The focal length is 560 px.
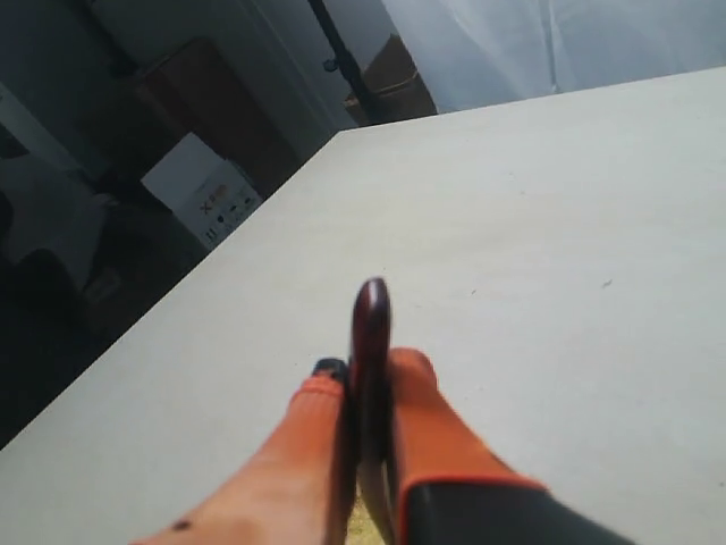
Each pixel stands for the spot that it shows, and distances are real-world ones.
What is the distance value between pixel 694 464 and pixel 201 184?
1.350 meters

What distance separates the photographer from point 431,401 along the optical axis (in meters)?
0.096

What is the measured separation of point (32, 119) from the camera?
2654 millimetres

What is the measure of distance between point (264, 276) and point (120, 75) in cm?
183.8

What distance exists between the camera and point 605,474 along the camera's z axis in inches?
9.34

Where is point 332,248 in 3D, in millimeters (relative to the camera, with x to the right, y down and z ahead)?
(-27, -1, 532)

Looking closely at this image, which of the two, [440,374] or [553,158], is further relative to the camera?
[553,158]

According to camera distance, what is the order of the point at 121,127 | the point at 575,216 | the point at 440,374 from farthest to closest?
1. the point at 121,127
2. the point at 575,216
3. the point at 440,374

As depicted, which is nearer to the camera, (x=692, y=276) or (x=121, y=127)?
(x=692, y=276)

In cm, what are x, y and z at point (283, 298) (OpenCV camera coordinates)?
(-7.1, 4.4, 50.7)

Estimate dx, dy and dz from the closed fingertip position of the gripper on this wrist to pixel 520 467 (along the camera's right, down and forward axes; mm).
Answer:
(71, 66, 139)

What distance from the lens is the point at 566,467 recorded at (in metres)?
0.248

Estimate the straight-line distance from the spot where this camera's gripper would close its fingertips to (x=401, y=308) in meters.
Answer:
0.282

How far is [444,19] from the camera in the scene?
697mm

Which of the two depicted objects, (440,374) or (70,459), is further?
(70,459)

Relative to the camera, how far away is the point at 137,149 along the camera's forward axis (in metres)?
1.737

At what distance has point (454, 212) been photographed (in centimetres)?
46.4

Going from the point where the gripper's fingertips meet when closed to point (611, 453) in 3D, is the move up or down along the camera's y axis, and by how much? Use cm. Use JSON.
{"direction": "down", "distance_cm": 5.4}

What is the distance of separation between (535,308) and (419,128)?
367 mm

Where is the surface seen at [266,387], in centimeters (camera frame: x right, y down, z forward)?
(-7.0, 10.1, 41.1)

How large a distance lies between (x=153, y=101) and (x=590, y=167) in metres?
1.366

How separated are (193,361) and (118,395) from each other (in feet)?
0.292

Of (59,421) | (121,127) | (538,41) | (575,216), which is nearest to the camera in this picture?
(575,216)

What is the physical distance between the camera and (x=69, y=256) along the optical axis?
56.22 inches

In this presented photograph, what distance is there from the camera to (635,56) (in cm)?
59.6

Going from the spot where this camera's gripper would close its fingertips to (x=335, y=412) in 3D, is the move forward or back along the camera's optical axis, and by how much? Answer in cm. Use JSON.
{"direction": "back", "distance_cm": 2.9}

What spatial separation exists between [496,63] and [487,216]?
0.335 meters
